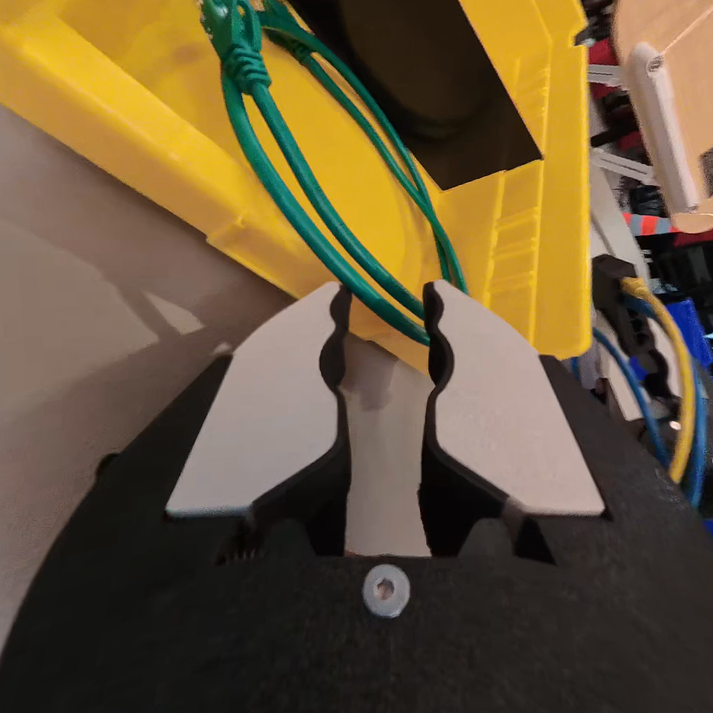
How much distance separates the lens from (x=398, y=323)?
13.5 centimetres

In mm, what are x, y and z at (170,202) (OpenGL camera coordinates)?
(-57, 49, -123)

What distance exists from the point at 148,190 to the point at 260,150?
3.7cm

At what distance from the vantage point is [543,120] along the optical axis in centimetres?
24.0

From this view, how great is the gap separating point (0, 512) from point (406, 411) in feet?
0.56

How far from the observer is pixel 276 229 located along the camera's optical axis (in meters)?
0.13

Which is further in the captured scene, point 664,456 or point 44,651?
point 664,456

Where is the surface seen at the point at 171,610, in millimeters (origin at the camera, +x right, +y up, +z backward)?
(-22, -30, -53)

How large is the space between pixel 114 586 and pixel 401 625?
0.128 feet

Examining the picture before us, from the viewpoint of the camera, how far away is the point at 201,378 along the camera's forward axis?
9.1 centimetres

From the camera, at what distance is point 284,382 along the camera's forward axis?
0.09 metres

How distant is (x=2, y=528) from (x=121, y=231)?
9.4 cm

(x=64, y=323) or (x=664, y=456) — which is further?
(x=664, y=456)

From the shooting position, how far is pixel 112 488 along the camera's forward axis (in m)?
0.07

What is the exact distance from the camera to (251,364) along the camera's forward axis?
0.09m

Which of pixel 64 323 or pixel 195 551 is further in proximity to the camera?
pixel 64 323

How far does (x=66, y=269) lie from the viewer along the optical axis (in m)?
0.13

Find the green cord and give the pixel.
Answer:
(317, 201)

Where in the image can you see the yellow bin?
[522, 60]
